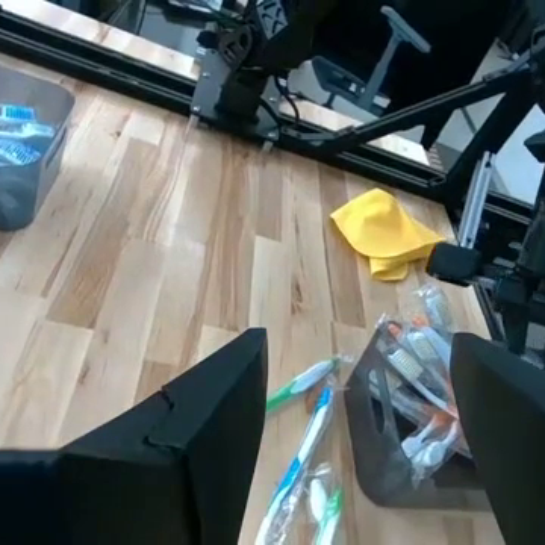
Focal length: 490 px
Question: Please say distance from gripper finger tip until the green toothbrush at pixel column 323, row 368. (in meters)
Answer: 0.373 m

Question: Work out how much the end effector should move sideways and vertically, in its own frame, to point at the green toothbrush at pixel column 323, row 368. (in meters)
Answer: 0.006 m left, then 0.190 m down

